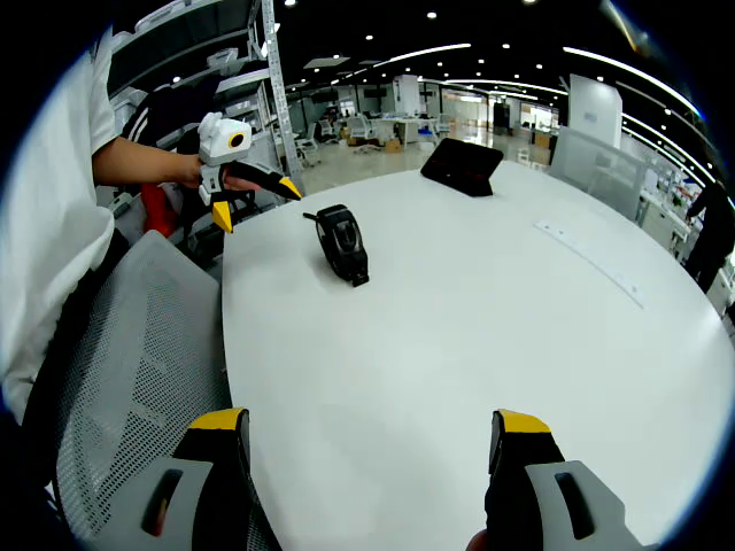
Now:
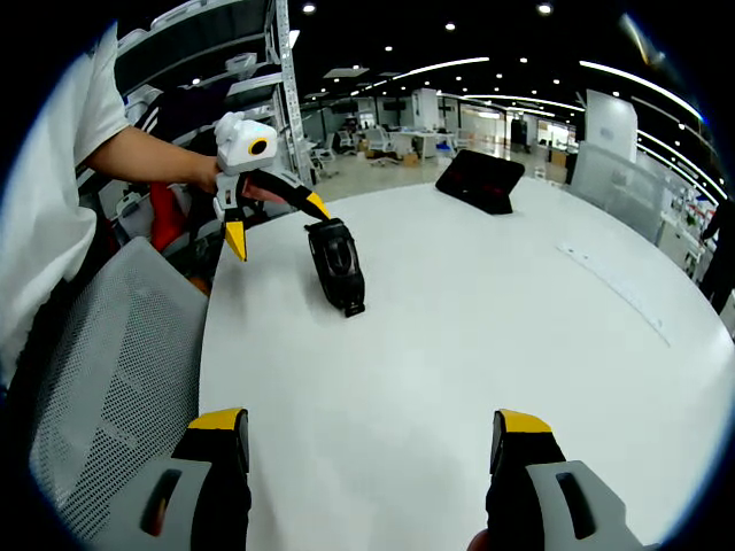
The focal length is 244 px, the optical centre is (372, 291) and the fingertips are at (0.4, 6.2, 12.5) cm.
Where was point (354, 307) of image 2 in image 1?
[360, 277]
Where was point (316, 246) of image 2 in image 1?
[325, 228]
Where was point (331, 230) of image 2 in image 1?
[337, 214]
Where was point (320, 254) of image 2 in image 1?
[330, 235]
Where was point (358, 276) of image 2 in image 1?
[362, 252]
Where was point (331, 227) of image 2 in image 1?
[337, 213]
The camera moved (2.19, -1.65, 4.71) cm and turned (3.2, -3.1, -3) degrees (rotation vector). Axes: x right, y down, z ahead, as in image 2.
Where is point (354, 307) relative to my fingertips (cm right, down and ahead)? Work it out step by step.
Same point in image 1: (360, 277)
Lens distortion: small
Without the rotation = (360, 277) rotated by (-3.2, 3.1, 3) degrees = (374, 290)
Disparity in x = 374 - 354 = 20 px
Pixels from centre = 374 - 372 = 2 px
Depth = (focal length * move right - pixels from centre * move ahead) / disparity = (244 * 2.19 - 2 * 4.71) / 20 = (534.36 - 9.42) / 20 = 524.94 / 20 = 26.2 cm
Right of the camera = (x - centre x) * depth / focal length = (354 - 372) * 26.2 / 244 = -1.9 cm
Down from the camera = (y - centre y) * depth / focal length = (307 - 291) * 26.2 / 244 = 1.7 cm
Offset = (right, down, depth) - fingertips = (-1.9, 1.7, 26.2) - (0.4, 6.2, 12.5) = (-2.3, -4.5, 13.7) cm
If I closed now, would that point be between the fingertips? no
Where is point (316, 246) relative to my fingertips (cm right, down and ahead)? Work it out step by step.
Same point in image 1: (325, 228)
Lens distortion: small
Without the rotation = (325, 228) rotated by (-3.2, 3.1, 3) degrees = (342, 241)
Disparity in x = 342 - 316 = 26 px
Pixels from centre = 342 - 372 = -30 px
Depth = (focal length * move right - pixels from centre * move ahead) / disparity = (244 * 2.19 - (-30) * 4.71) / 26 = (534.36 - (-141.3)) / 26 = 675.66 / 26 = 26.0 cm
Right of the camera: about -6.1 cm
Down from the camera: about -4.9 cm
Offset = (right, down, depth) - fingertips = (-6.1, -4.9, 26.0) - (0.4, 6.2, 12.5) = (-6.5, -11.1, 13.5) cm
If I closed now, would that point be between the fingertips? no
